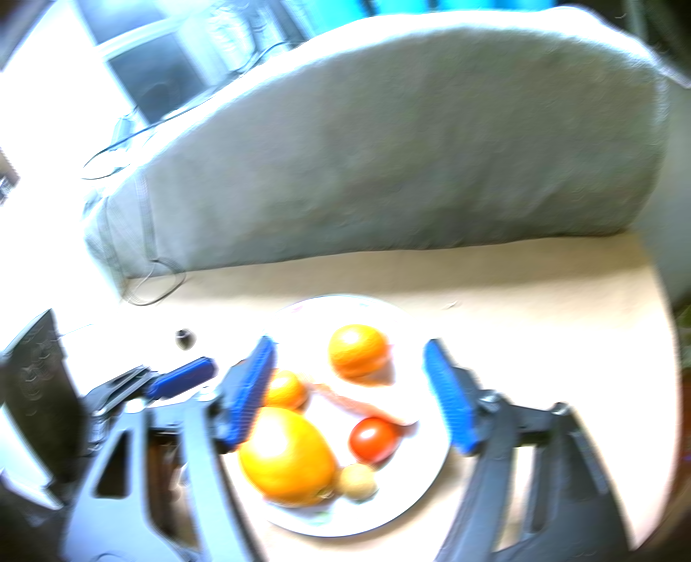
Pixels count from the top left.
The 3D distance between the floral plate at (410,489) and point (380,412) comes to 0.053 m.
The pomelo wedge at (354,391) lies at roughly 0.151 m from the camera.
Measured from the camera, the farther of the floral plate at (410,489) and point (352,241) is point (352,241).
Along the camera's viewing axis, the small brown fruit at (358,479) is 0.118 m out.
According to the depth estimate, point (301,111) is 0.147 m from the camera.
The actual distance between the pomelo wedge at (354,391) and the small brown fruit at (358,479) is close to 0.056 m.
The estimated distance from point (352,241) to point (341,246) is 0.016 m.
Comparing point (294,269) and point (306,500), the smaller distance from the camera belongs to point (306,500).
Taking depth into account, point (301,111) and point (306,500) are 0.237 m apart.
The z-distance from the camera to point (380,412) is 0.139 m.
